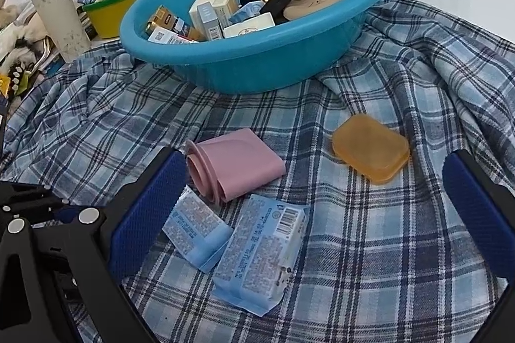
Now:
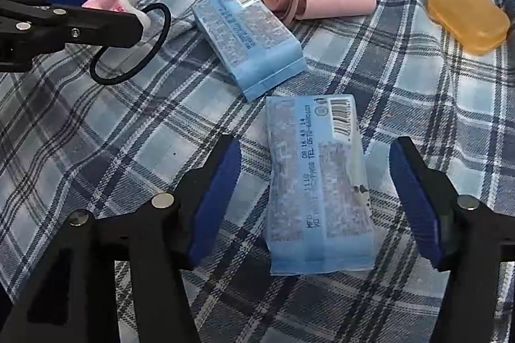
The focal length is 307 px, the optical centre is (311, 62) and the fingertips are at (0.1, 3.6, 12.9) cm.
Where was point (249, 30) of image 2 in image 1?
[189, 221]
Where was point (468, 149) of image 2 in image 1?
[381, 273]
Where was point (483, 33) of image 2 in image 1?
[383, 166]
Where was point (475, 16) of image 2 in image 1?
[374, 152]
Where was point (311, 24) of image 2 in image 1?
[236, 200]
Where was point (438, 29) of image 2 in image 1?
[345, 169]
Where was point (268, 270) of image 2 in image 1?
out of view
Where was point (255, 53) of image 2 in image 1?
[198, 241]
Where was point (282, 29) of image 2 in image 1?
[212, 216]
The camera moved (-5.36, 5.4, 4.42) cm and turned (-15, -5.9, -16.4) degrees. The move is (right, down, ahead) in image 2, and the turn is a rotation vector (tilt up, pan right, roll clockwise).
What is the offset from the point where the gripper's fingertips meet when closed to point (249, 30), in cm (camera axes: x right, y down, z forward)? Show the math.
Same point in image 1: (189, 221)
Lens distortion: too large to triangulate
Depth by eye ~ 17.4 cm
Right of the camera = (x - centre x) * depth / focal length = (249 - 311) * 17.4 / 307 = -3.5 cm
Down from the camera = (y - centre y) * depth / focal length = (30 - 62) * 17.4 / 307 = -1.8 cm
Offset = (right, down, depth) - fingertips = (-3.5, -1.8, 17.4) - (0.1, 3.6, 12.9) = (-3.6, -5.4, 4.5) cm
Between the fingers? no
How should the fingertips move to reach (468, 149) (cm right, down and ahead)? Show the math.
Same point in image 1: (381, 273)
Lens distortion: too large to triangulate
Depth by eye ~ 14.3 cm
Right of the camera ~ 8.3 cm
Down from the camera ~ 4.6 cm
Offset = (right, down, depth) - fingertips = (8.3, 4.6, 14.3) - (0.1, 3.6, 12.9) = (8.2, 1.0, 1.4) cm
Between the fingers? no
